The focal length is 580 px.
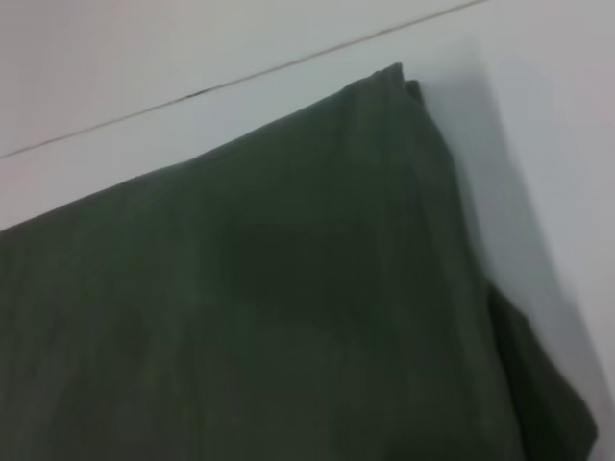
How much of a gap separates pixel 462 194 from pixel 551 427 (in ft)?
0.319

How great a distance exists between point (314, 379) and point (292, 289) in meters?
0.040

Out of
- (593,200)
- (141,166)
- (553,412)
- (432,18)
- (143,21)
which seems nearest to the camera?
(553,412)

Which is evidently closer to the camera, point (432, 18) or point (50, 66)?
point (432, 18)

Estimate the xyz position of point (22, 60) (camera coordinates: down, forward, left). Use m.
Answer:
(-0.126, 0.428, 0.212)

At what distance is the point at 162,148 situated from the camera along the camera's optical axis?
13.07 inches

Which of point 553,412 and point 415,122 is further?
point 415,122

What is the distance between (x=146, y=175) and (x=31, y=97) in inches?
5.67

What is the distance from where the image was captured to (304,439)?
8.80 inches

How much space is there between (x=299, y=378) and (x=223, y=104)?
16.6 centimetres

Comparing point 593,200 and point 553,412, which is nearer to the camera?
point 553,412

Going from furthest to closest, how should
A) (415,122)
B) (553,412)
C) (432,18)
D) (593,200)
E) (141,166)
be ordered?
(141,166) → (432,18) → (415,122) → (593,200) → (553,412)

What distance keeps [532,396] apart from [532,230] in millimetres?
64

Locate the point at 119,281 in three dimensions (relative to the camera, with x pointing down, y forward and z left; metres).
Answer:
(0.025, 0.298, 0.098)

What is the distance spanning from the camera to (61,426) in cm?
28.2

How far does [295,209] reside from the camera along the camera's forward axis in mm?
264

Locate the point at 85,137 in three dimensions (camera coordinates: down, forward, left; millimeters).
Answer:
(-59, 364, 142)

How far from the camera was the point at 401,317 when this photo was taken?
0.223m

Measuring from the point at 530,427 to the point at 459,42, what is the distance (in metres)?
0.175

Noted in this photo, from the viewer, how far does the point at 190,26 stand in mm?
363

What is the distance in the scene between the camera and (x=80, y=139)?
1.198 feet

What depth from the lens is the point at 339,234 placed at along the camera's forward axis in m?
0.250

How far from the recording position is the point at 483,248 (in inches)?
9.19
